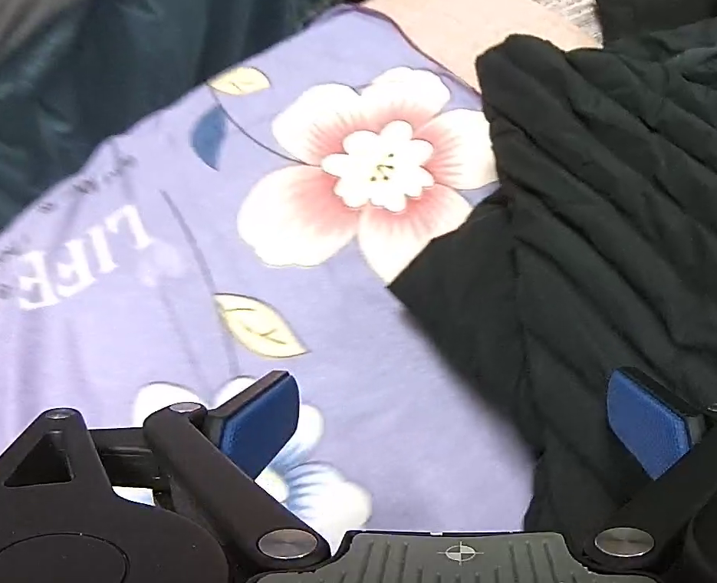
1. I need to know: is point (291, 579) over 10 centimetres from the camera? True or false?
False
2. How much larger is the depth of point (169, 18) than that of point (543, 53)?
Point (169, 18) is 35.6 centimetres farther back.
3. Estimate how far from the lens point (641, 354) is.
I'd estimate 18.3 centimetres.
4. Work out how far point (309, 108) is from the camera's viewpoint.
37.6 centimetres, roughly.
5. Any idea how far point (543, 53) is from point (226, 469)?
They're about 22.5 centimetres apart.
